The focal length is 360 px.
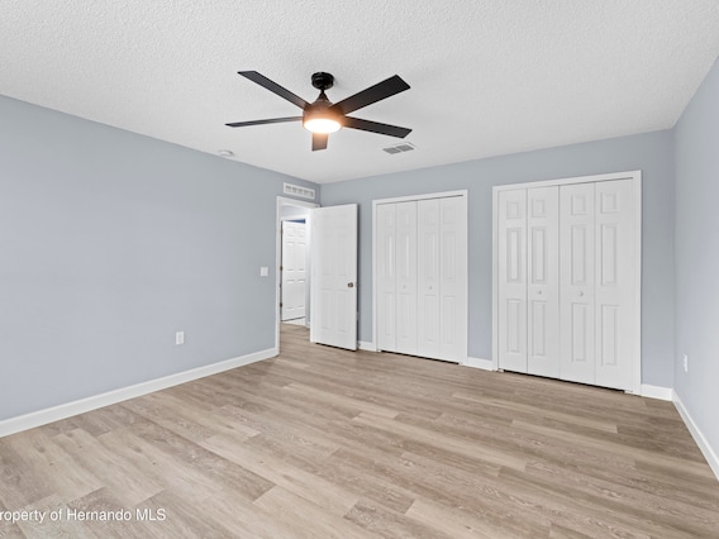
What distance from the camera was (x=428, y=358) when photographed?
477 cm

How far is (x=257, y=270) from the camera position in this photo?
458cm

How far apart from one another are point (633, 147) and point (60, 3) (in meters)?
4.55

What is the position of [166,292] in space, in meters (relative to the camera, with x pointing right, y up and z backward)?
(-2.01, -0.24, -3.62)

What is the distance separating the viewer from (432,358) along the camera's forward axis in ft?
15.6

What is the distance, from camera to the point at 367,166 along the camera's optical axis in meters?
4.66

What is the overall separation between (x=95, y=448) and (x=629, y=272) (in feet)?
15.6

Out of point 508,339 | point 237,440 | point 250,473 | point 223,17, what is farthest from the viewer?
point 508,339

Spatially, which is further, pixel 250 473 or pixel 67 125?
pixel 67 125

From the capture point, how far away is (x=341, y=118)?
2.32 m

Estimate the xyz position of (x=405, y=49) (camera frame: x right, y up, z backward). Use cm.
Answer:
(27, 129, -211)

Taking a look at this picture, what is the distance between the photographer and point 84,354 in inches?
118

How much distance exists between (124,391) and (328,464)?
2226mm

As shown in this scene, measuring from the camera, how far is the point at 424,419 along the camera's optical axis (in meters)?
2.95

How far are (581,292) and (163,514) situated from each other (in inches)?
158

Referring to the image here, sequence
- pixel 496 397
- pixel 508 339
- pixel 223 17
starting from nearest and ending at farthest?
pixel 223 17
pixel 496 397
pixel 508 339

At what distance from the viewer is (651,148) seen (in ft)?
11.6

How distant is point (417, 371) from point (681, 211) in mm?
2876

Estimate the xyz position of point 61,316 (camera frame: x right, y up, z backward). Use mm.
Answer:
(-2472, -394, -2848)

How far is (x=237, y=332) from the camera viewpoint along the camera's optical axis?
4324 millimetres

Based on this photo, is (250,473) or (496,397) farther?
(496,397)

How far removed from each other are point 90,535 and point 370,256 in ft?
13.6

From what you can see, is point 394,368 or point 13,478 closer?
point 13,478
